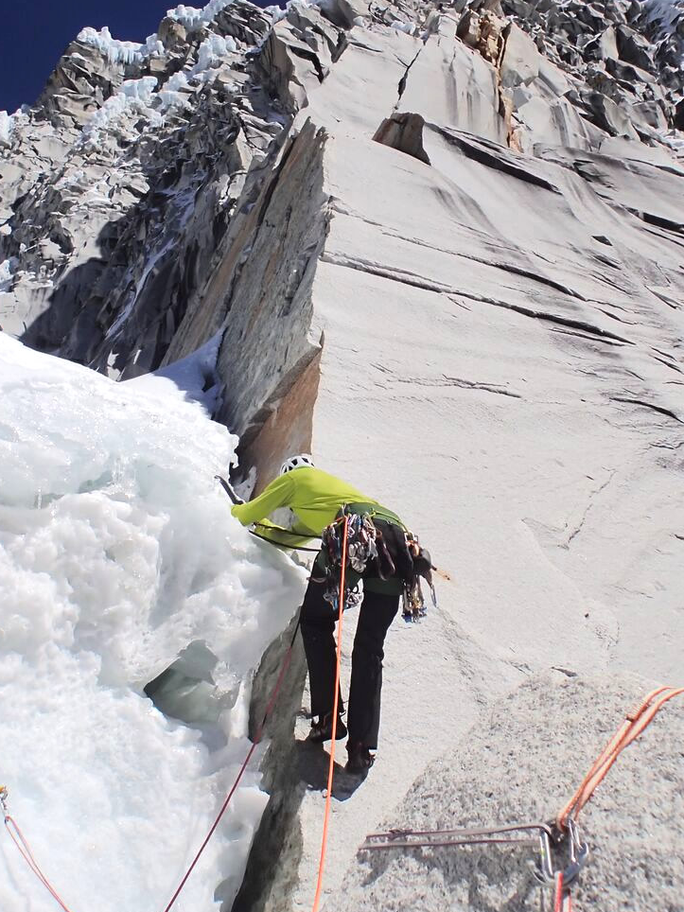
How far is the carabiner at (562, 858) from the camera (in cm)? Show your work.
Endpoints: (566, 823), (566, 889)
Physical span ≈ 14.1 cm
Span in the image = 889 - 823 = 66 px
Focal length ≈ 710 px
Distance = focal length * physical span / span in the image = 710 * 14.1 / 66 = 151.7 cm
